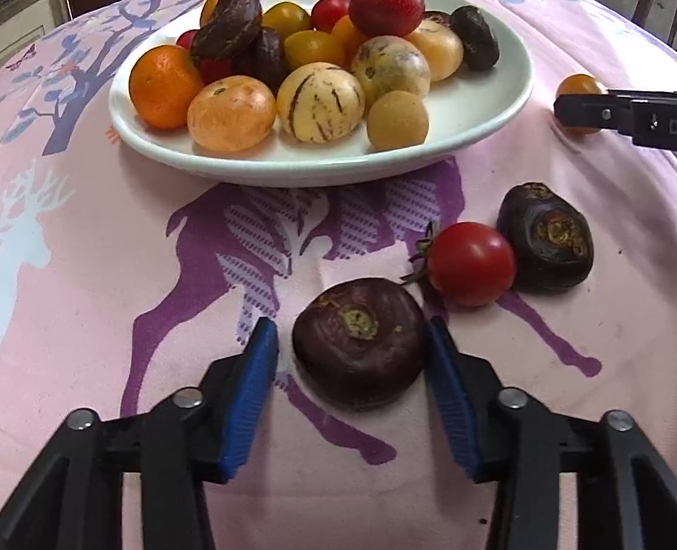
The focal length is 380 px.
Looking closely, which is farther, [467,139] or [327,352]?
[467,139]

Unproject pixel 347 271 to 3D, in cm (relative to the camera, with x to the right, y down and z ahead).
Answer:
(0.3, -0.1, 14.3)

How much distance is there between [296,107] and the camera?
0.491 feet

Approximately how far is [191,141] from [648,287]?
0.768ft

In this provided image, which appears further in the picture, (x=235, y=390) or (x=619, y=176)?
(x=619, y=176)

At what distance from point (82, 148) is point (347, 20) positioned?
0.19 meters

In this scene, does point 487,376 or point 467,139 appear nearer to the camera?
point 487,376

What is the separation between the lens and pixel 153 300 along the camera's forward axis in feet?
0.46

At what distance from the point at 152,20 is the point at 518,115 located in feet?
1.30

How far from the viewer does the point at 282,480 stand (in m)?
0.10

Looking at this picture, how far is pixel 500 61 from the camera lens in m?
0.19

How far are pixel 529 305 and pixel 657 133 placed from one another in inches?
3.70

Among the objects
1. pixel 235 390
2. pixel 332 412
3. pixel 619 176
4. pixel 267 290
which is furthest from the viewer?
pixel 619 176

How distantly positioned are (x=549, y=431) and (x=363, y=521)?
6.4cm

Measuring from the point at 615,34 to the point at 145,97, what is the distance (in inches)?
17.47

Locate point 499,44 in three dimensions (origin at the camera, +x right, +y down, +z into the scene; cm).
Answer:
(10.2, -14.3, 18.8)

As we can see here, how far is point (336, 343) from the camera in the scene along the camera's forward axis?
0.350ft

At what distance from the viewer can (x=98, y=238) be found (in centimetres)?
15.5

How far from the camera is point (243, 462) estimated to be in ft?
0.26

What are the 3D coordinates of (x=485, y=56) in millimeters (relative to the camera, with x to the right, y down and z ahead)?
(86, -125, 178)

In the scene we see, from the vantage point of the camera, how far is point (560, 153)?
173mm

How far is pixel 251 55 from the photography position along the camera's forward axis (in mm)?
159

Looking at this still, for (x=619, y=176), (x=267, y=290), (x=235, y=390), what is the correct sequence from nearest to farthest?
(x=235, y=390)
(x=267, y=290)
(x=619, y=176)
